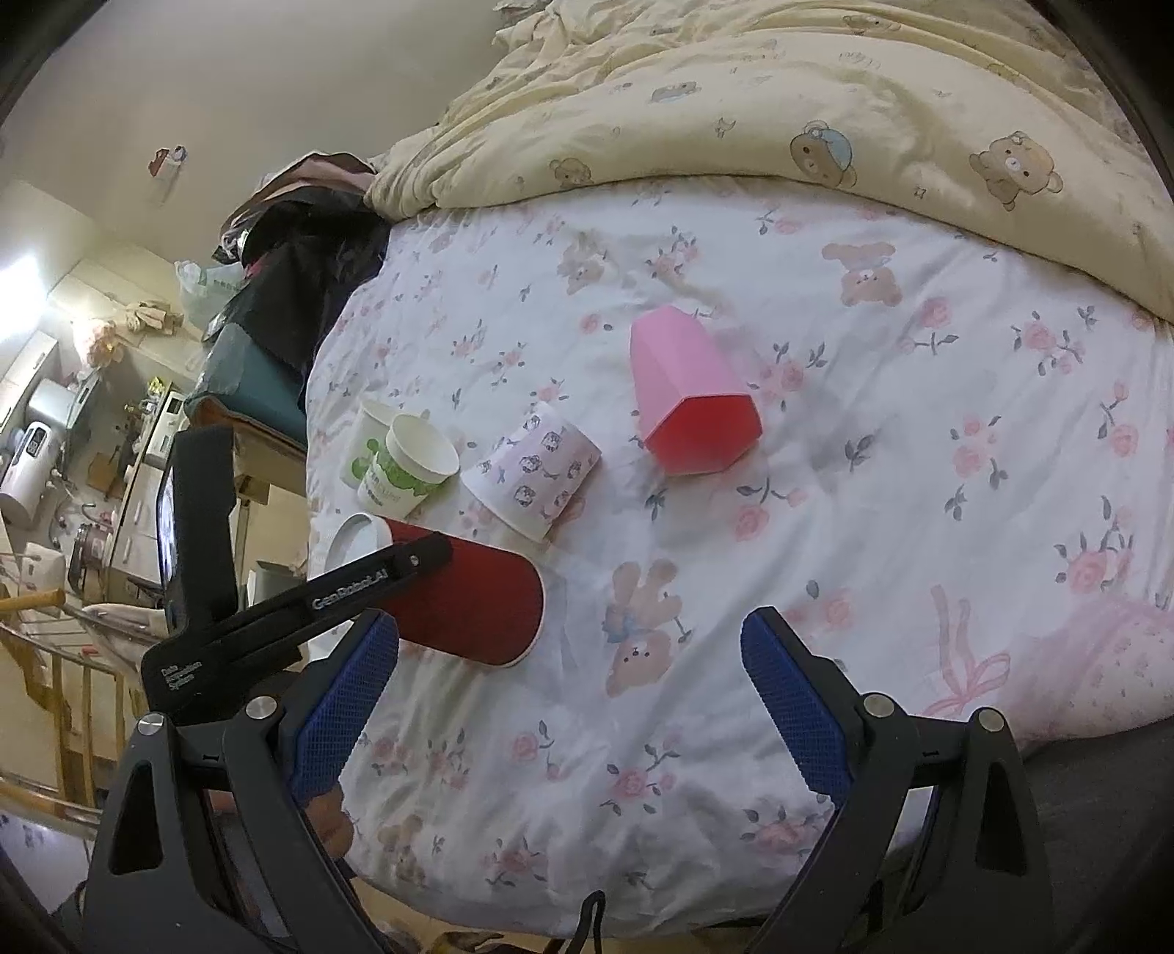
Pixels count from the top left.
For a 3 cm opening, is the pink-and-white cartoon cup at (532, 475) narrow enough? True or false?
false
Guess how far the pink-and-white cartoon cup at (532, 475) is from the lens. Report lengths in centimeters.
approx. 26.8 cm
